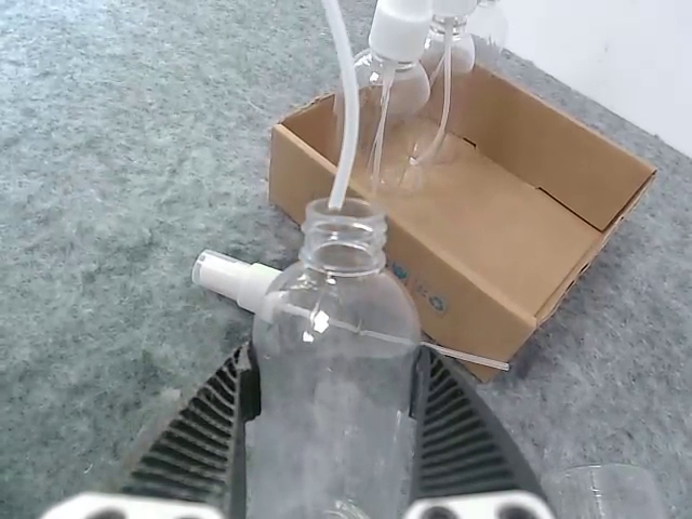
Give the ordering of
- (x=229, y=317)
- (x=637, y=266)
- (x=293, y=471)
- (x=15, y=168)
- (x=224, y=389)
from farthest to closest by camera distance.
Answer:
(x=637, y=266) > (x=15, y=168) > (x=229, y=317) > (x=293, y=471) > (x=224, y=389)

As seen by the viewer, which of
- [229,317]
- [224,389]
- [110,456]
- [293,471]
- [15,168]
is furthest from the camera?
[15,168]

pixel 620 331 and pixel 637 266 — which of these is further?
pixel 637 266

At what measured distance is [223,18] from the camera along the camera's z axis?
0.390 meters

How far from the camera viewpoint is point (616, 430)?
0.238m

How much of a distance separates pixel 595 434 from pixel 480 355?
0.226 ft

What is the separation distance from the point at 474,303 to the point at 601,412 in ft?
0.317

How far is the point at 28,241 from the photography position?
236 mm

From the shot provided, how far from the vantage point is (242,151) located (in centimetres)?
30.2

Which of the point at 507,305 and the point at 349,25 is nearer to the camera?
the point at 507,305

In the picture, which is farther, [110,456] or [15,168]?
[15,168]

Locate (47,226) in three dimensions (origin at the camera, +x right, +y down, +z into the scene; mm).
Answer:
(-154, -17, 243)

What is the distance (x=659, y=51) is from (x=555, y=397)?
0.301m

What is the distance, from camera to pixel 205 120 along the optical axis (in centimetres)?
31.2

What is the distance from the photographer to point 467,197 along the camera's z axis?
314mm

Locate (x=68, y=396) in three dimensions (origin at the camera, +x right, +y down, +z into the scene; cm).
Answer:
(-11.7, 5.5, 19.8)

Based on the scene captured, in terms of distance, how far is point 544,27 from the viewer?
0.425 meters

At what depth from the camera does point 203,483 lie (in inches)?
3.31

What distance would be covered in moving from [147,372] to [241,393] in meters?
0.116

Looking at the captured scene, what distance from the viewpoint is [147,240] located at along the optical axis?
0.248m

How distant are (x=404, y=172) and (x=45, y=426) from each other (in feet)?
0.760

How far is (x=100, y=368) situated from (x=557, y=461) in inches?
8.11

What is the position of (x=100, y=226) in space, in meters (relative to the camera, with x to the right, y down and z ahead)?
(-0.130, -0.017, 0.248)
